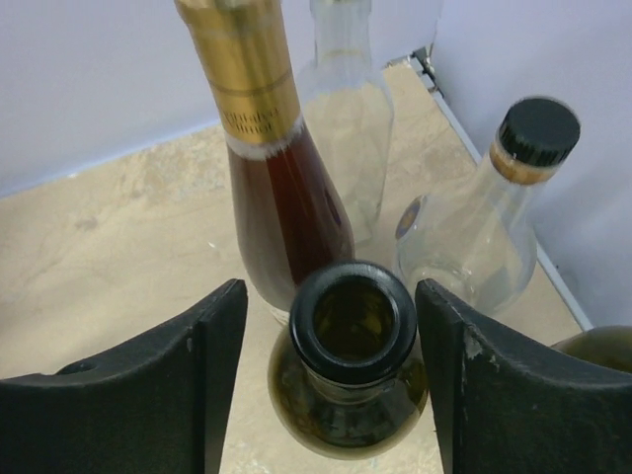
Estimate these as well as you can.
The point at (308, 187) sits 0.193 m from the camera.
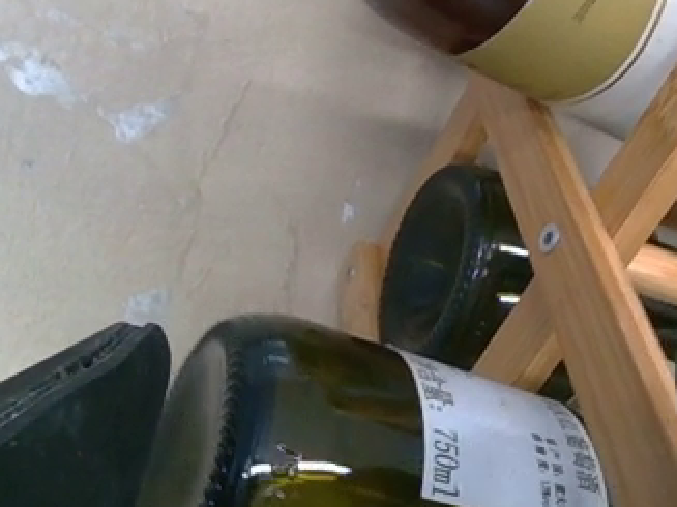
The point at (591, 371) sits 0.181 m from the camera.
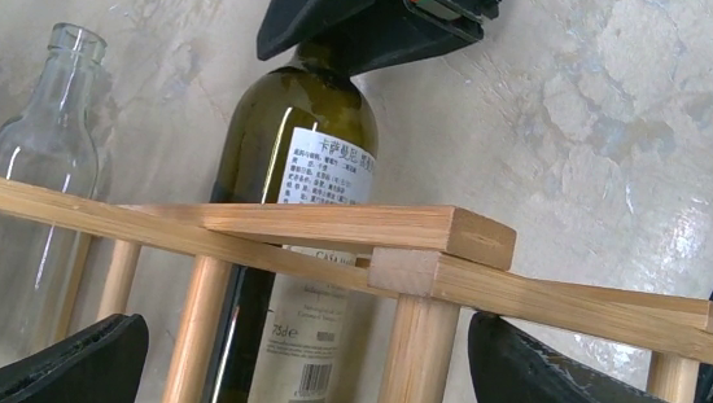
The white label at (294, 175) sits 0.238 m from the camera.
